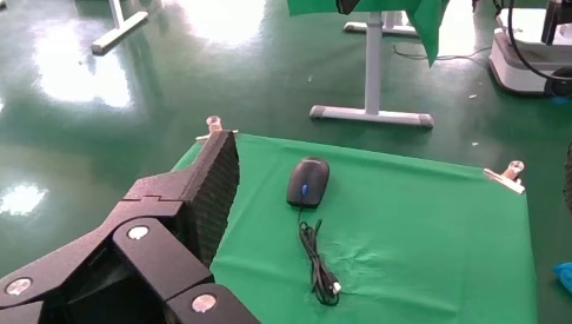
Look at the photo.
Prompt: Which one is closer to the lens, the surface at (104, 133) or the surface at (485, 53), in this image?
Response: The surface at (104, 133).

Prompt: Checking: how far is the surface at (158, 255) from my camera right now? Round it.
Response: 11 cm.

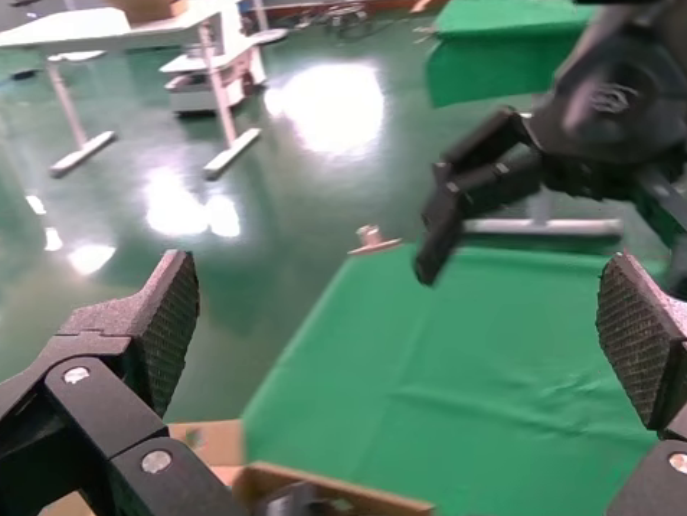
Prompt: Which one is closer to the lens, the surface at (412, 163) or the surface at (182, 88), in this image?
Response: The surface at (412, 163).

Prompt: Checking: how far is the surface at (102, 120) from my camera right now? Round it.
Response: 397 cm.

